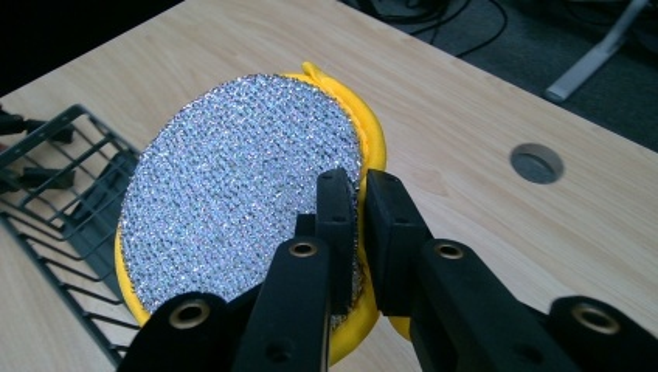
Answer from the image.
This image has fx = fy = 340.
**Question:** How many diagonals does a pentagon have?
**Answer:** Five diagonals.

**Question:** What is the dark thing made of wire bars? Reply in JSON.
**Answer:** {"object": "wire basket"}

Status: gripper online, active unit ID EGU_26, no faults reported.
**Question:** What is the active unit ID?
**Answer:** EGU_26

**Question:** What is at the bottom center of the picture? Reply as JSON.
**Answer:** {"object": "black robot gripper"}

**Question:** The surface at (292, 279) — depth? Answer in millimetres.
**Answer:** 62

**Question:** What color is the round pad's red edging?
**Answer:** The edging is yellow, not red.

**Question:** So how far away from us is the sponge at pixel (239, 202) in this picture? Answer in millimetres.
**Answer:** 119

